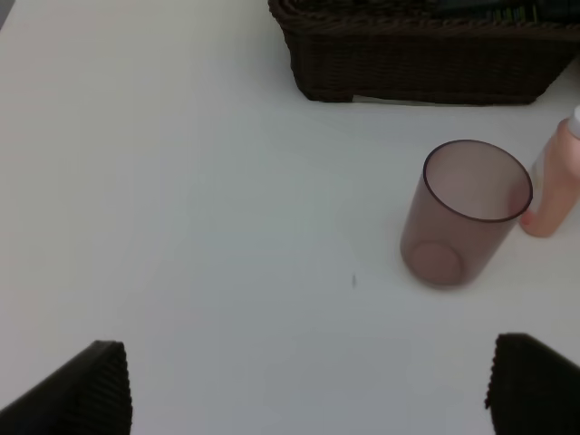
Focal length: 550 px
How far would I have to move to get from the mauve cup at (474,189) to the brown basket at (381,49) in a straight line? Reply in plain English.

I'd say 15.8 centimeters.

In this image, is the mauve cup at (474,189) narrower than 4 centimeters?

No

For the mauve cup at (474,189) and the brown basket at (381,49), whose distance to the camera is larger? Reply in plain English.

The brown basket is farther.

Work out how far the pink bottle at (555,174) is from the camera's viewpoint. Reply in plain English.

It's about 42.6 centimeters away.

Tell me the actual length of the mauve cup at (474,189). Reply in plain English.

Roughly 11.4 centimeters.

